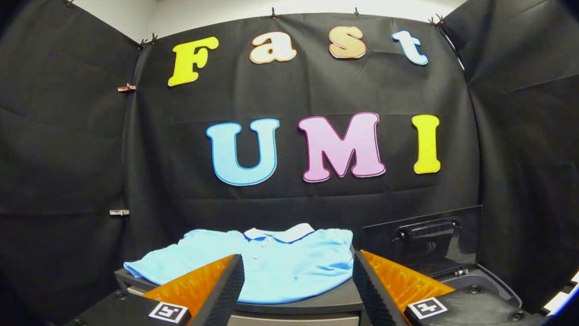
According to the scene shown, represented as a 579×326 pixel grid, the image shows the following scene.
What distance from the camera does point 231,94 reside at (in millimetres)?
1015

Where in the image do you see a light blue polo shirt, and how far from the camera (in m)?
[265,261], 0.339 m

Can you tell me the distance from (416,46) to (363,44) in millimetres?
338

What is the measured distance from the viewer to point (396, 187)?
37.09 inches

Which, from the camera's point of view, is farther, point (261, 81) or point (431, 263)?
point (261, 81)

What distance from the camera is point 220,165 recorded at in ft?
3.276

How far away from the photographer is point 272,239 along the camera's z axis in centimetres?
42.8

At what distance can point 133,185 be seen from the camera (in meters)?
0.965

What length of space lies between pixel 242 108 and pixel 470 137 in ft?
3.902

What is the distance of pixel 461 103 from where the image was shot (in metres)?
0.939

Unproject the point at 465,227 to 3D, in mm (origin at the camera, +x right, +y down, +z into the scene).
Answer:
(484, 205, 465)

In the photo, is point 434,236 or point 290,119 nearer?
point 434,236

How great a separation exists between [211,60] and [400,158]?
3.591 feet

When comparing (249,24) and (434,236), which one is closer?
(434,236)

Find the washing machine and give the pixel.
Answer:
[491, 283]

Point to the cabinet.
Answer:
(292, 306)

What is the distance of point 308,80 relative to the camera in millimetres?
1007

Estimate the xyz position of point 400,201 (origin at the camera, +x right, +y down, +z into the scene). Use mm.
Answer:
(504, 203, 935)

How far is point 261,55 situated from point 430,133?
0.948 meters

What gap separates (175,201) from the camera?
3.289ft
